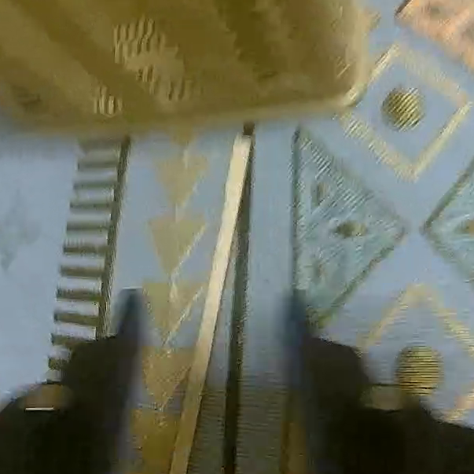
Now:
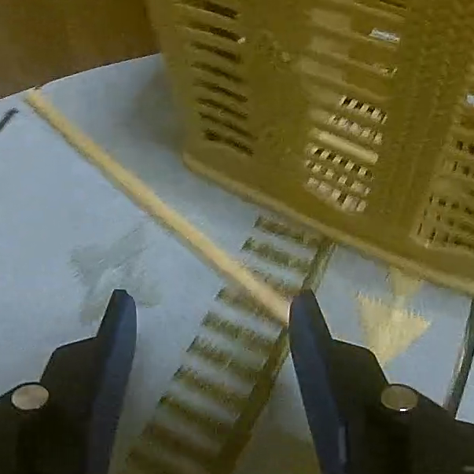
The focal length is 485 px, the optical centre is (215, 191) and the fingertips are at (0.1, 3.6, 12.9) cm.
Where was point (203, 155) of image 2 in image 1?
[37, 120]
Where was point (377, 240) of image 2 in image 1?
[151, 116]
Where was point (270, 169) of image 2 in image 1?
[64, 111]
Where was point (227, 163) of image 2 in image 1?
[47, 119]
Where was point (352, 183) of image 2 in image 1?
[102, 93]
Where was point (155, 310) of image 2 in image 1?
[38, 241]
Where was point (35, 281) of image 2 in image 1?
out of view
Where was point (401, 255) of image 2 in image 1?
[174, 117]
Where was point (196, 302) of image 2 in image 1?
[58, 223]
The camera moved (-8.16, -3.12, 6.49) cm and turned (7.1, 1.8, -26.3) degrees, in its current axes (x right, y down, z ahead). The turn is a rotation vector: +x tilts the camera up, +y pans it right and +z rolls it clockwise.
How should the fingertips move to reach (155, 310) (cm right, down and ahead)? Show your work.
Match in image 1: (38, 241)
Lens distortion: too large to triangulate
Estimated depth ≈ 15.4 cm
Right of the camera ≈ -2.0 cm
Down from the camera ≈ 3.9 cm
Offset = (right, down, depth) − fingertips = (-2.0, 3.9, 15.4) − (0.1, 3.6, 12.9) = (-2.1, 0.3, 2.5) cm
Would closing now pinch that exact spot? no
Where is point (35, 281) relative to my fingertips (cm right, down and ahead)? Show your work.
Match in image 1: out of view, so can't triangulate
Estimated depth ≈ 16.6 cm
Right of the camera ≈ -6.5 cm
Down from the camera ≈ 3.3 cm
Offset = (right, down, depth) − fingertips = (-6.5, 3.3, 16.6) − (0.1, 3.6, 12.9) = (-6.6, -0.3, 3.7) cm
Would closing now pinch that exact spot? no
